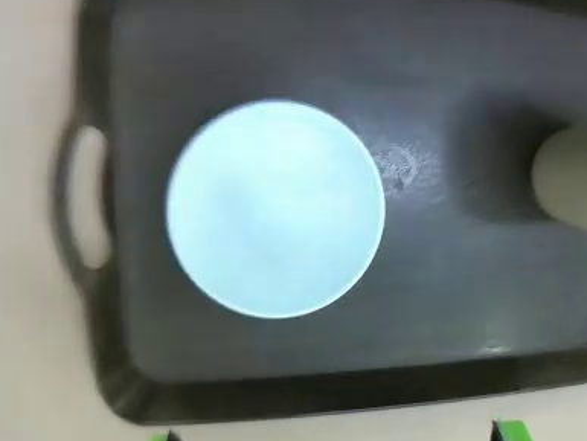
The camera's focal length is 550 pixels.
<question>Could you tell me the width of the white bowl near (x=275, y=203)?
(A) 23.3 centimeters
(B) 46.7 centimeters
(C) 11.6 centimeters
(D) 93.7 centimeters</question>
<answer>(C) 11.6 centimeters</answer>
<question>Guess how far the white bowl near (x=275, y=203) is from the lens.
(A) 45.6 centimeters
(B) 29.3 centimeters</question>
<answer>(B) 29.3 centimeters</answer>
